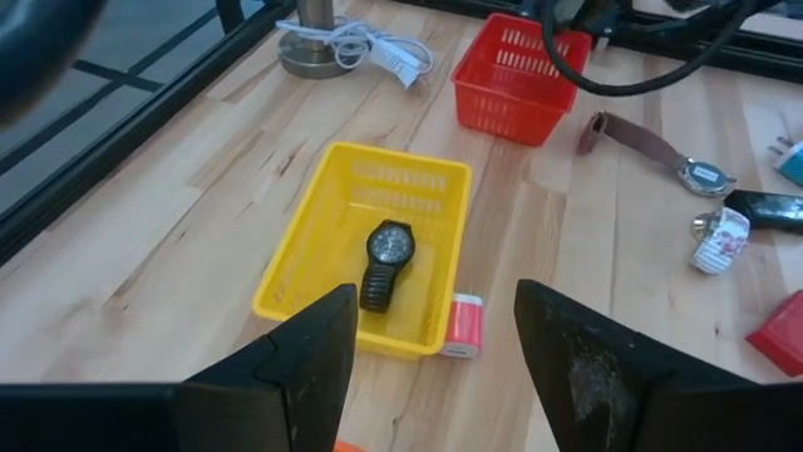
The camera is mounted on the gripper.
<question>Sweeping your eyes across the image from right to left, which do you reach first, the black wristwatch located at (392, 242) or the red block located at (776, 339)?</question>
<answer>The red block.</answer>
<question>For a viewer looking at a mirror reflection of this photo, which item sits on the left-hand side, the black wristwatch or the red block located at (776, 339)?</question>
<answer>The red block.</answer>
